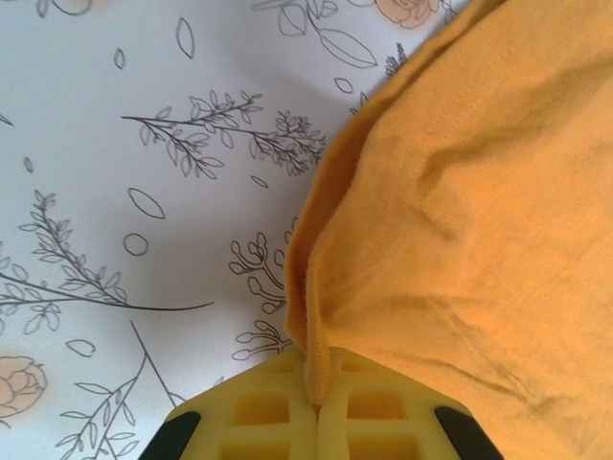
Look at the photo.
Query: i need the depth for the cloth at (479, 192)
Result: 12.9 centimetres.
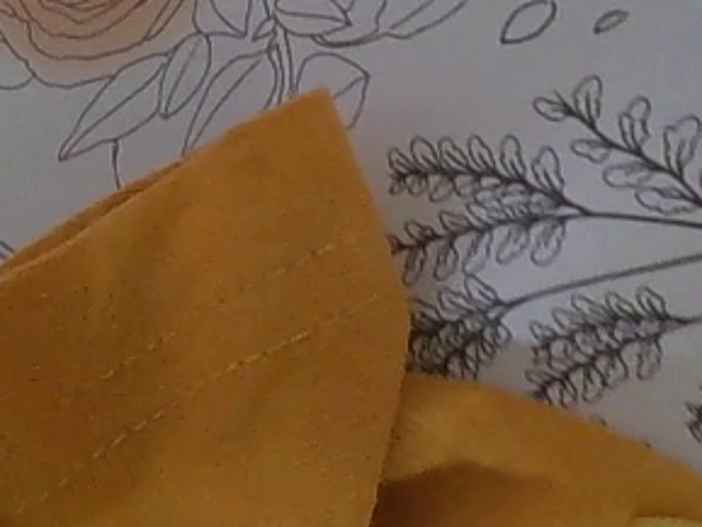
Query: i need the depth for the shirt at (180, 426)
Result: 9.8 centimetres.
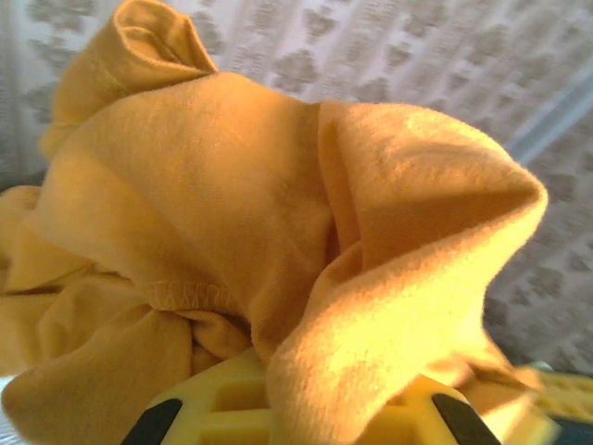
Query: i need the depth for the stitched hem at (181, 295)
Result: 11.7 centimetres.
